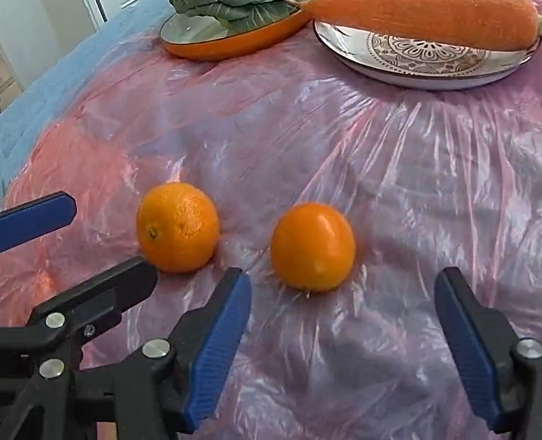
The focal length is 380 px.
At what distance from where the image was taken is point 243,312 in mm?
120

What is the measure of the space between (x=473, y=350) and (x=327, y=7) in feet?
0.880

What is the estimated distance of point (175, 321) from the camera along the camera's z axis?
0.563 feet

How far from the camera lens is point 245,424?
13.6 centimetres

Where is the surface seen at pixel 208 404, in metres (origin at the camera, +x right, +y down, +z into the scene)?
(-0.016, 0.043, 0.080)

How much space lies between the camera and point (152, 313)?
0.580 feet

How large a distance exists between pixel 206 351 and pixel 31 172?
0.267 m

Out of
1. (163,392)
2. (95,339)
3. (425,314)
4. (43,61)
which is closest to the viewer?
(163,392)

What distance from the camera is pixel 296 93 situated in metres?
0.237

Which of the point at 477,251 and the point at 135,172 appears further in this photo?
the point at 135,172

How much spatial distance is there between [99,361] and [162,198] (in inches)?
3.46

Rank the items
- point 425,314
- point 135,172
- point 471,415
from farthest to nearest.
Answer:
point 135,172 → point 425,314 → point 471,415

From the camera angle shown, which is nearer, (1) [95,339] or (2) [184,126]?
(1) [95,339]

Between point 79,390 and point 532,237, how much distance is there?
0.566 ft

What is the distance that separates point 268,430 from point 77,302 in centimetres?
8.4

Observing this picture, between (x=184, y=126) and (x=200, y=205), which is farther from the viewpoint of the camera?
(x=184, y=126)

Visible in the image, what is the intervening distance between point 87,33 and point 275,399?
99.1 cm

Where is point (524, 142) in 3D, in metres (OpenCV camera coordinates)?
(0.135, -0.039, 0.168)

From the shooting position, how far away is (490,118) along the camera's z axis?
18.7cm

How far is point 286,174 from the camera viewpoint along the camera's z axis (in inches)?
8.03

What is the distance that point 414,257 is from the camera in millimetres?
155

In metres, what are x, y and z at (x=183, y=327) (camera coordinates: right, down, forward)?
(-0.023, 0.028, 0.094)

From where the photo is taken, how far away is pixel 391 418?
0.400ft
